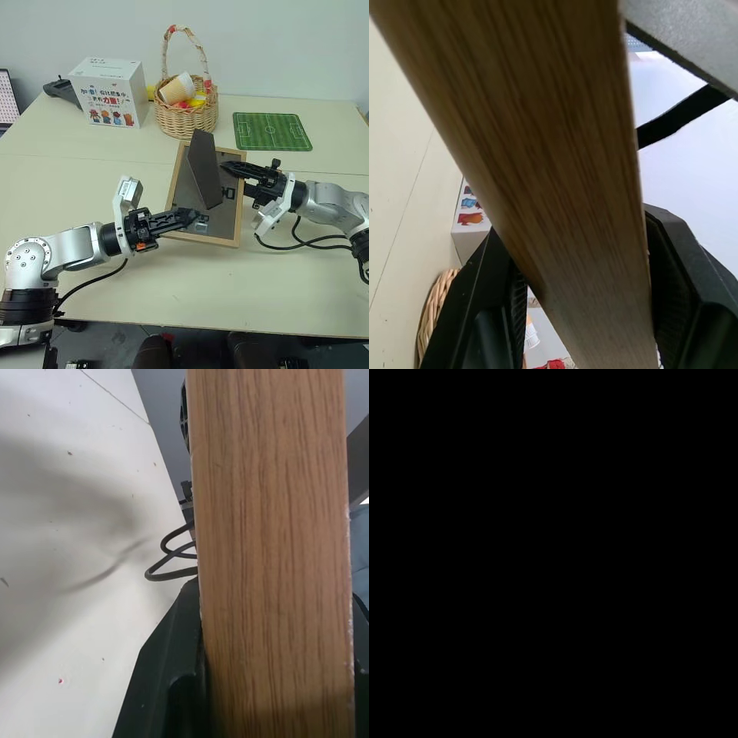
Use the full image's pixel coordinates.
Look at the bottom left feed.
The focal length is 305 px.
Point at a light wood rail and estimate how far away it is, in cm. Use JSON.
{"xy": [269, 561], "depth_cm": 5.9}
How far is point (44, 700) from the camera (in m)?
0.165
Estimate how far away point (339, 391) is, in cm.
5.9
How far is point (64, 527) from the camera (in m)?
0.233
